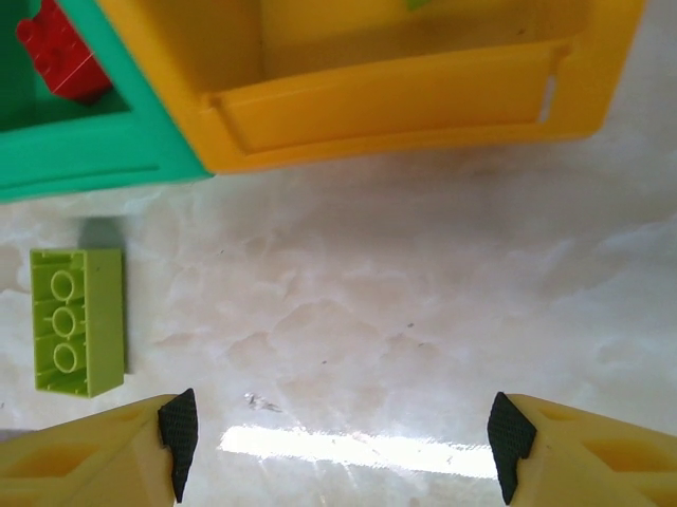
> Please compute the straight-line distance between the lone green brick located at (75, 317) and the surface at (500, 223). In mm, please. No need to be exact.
My estimate is 178 mm.
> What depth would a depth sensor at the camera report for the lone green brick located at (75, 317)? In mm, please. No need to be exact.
The camera is 178 mm from the lone green brick located at (75, 317).
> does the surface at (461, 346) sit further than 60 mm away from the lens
yes
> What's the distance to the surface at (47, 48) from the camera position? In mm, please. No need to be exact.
Its depth is about 171 mm.
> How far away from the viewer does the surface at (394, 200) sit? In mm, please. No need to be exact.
157 mm or so.
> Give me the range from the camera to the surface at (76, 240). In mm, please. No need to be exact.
The surface at (76, 240) sits about 203 mm away.
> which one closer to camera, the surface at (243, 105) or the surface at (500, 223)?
The surface at (243, 105) is in front.
